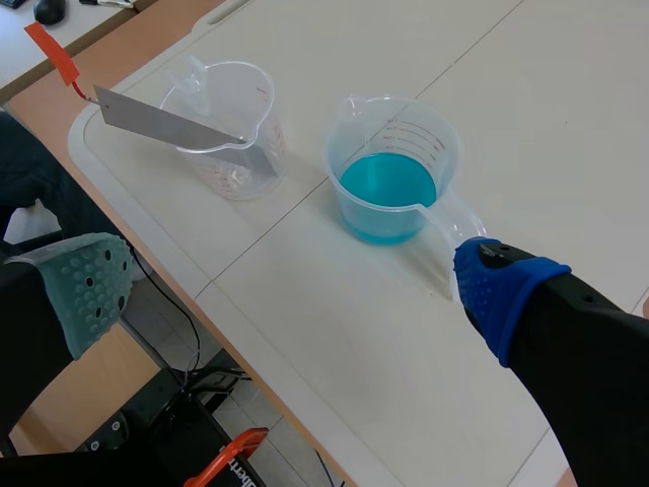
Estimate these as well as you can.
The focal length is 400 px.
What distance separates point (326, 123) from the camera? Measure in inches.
15.5 in, roughly.
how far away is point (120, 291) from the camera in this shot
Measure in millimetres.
Close to 107 mm.
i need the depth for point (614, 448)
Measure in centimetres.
I'd say 6.5 cm.
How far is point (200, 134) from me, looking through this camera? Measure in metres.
The depth is 0.319 m.
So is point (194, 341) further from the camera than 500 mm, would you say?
yep
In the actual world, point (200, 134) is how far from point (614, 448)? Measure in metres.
It comes to 0.320 m.
